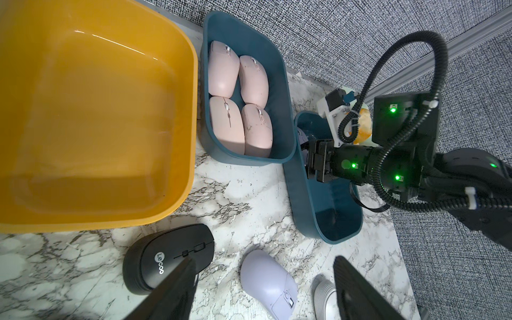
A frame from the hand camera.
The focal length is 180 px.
Q: Look at the yellow tub near (x=98, y=63): is the white mouse near (x=269, y=283) to its left or its right in the photo?
A: right
Q: In the frame, is the white mouse near (x=269, y=283) to the right or to the left of the black mouse near (x=159, y=251)?
A: right
Q: With respect to the image's vertical axis, is the white mouse near (x=269, y=283) displaced down or up from the yellow tub near (x=98, y=63)?
A: down
Q: With the yellow tub near (x=98, y=63) as the fixed target, is the black mouse near (x=159, y=251) moved down or up in the image?
A: up
